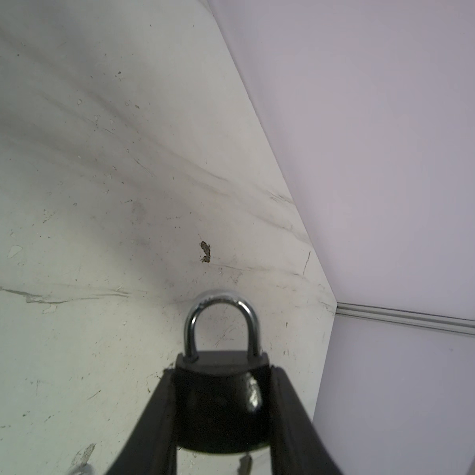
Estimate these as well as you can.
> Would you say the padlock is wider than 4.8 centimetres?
No.
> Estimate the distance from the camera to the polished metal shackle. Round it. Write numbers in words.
Nine centimetres.
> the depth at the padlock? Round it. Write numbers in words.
Eight centimetres.
